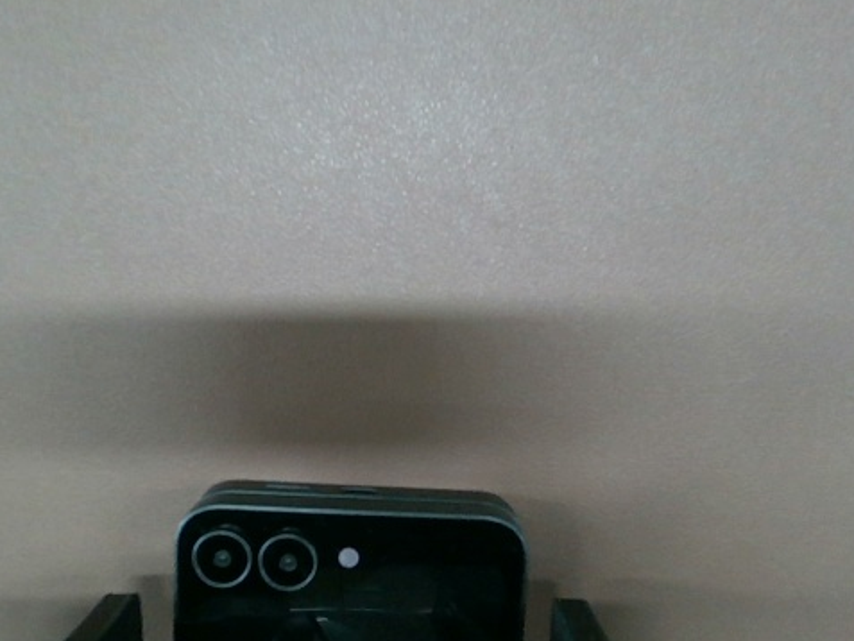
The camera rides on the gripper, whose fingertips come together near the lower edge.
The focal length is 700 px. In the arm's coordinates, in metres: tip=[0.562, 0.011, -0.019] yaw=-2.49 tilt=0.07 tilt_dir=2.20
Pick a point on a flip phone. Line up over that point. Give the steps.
Flip phone: at (348, 631)
Where the gripper would land: (348, 613)
Gap right in the image ≈ 0.002 m
Gap up in the image ≈ 0.011 m, after correcting for the viewing angle (in raw pixels, the point is below the landing spot)
Image right, in the arm's axes = (cos(yaw), sin(yaw)) = (cos(-2.49), sin(-2.49)) = (-0.795, -0.606)
Image up, in the arm's axes = (-sin(yaw), cos(yaw)) = (0.606, -0.795)
Move = gap right × image right + gap up × image up = 0.002 × (-0.795, -0.606) + 0.011 × (0.606, -0.795) = (0.005, -0.010) m
Goal = tip + move = (0.562, 0.011) + (0.005, -0.010) = (0.567, 0.001) m
Distance to move = √(0.005² + (-0.010)²) = 0.011 m
Already lined up (within 0.02 m)? 0.011 < 0.02, so yes
